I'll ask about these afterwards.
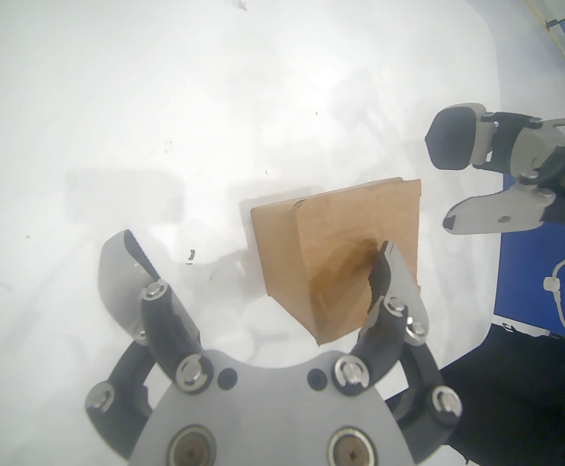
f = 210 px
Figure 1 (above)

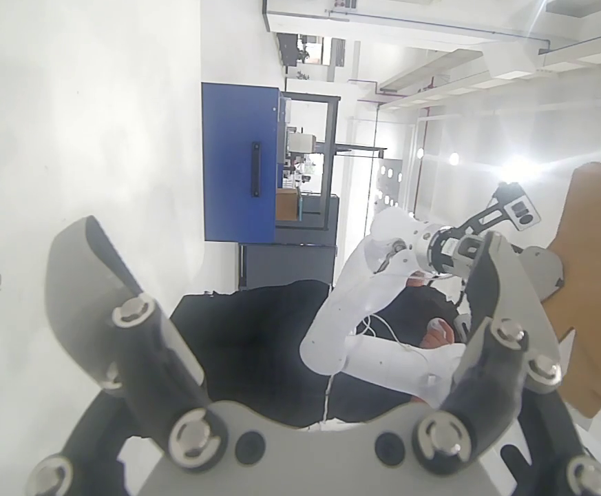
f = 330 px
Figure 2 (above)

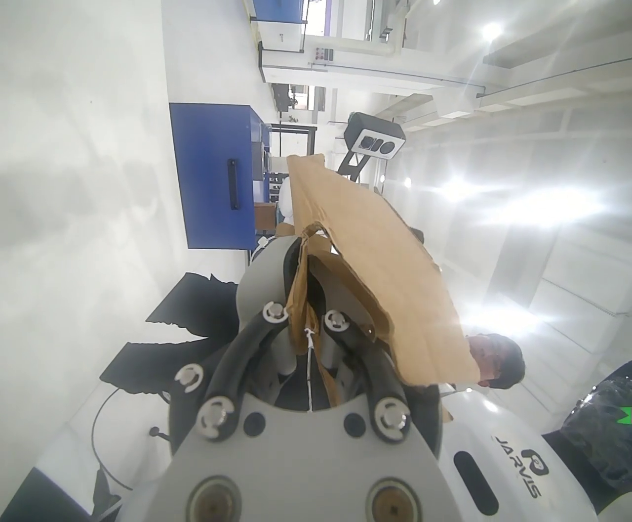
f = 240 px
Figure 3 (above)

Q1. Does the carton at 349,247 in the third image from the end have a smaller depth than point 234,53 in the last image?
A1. yes

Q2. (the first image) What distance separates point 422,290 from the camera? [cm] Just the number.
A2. 27.0

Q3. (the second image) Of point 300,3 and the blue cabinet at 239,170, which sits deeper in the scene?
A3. point 300,3

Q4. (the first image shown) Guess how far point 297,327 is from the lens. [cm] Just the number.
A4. 19.9

